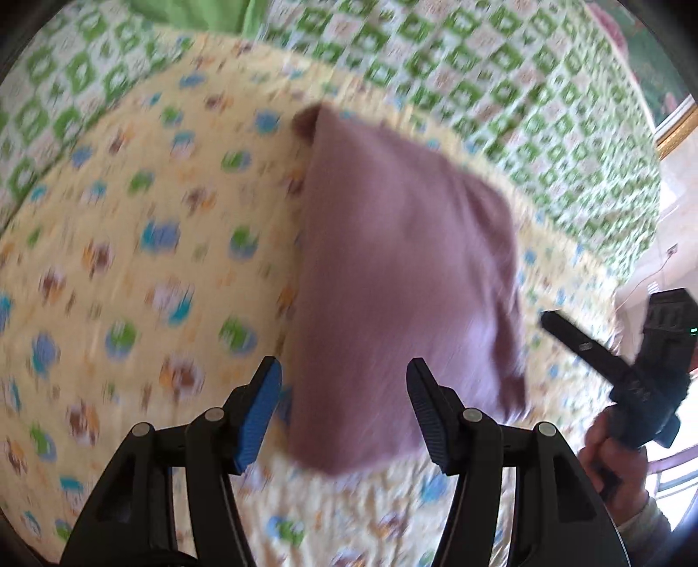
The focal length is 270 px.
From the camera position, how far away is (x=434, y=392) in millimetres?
88

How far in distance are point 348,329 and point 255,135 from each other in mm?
196

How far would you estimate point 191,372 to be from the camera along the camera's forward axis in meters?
0.149

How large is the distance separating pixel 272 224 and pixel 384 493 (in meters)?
0.234

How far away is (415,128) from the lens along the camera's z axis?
29.8 cm

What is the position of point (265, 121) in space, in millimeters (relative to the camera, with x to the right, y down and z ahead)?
(-76, -167, 215)

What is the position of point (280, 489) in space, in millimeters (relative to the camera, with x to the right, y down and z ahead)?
(-42, 131, 141)

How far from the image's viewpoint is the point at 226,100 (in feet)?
0.656

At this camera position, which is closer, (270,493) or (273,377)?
(273,377)

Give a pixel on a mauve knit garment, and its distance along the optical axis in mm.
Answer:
[391,270], 168 mm

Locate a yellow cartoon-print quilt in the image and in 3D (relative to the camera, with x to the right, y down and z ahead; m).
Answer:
[131,261], at (-0.154, -0.023, 0.150)

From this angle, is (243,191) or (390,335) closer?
(390,335)

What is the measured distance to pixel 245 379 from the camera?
6.43 inches

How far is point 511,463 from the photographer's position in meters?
0.060

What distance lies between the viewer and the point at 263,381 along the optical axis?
0.094 m

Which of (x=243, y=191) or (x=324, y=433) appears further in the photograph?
(x=243, y=191)

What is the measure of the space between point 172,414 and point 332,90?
0.358 m

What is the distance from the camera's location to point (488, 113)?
0.288m

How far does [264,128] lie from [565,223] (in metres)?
0.612
